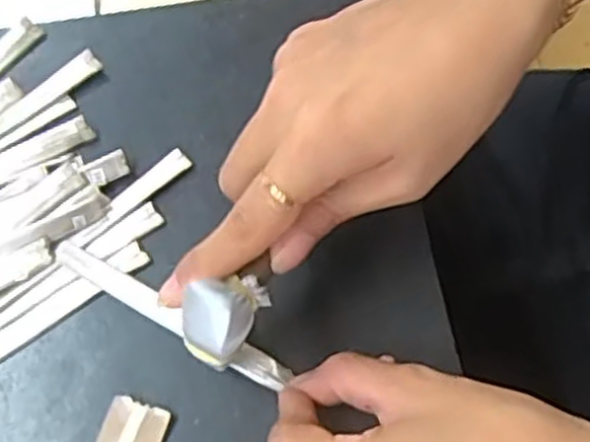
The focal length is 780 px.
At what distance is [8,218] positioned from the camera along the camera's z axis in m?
0.34

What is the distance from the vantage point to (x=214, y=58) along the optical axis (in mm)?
374

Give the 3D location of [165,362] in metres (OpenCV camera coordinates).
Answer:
(-0.054, 0.059, 0.328)

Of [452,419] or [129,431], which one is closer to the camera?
[452,419]

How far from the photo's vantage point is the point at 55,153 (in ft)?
1.18

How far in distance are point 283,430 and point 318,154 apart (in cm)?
9.9

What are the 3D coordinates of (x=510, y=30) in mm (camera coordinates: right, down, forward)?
(75, -66, 267)

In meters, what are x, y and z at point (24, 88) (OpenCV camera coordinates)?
(-0.126, -0.062, 0.373)

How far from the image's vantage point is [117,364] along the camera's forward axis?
33.1 centimetres

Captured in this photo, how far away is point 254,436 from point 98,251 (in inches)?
4.14

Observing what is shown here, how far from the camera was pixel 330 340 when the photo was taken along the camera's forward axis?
338 millimetres

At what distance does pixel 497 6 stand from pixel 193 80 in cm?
15.7

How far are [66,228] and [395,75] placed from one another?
16.6cm

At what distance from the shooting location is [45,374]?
33.1 centimetres

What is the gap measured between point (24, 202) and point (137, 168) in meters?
0.05

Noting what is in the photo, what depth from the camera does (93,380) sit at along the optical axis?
0.33 m

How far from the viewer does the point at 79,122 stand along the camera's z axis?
36.2 cm

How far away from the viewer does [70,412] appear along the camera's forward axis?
32.6cm
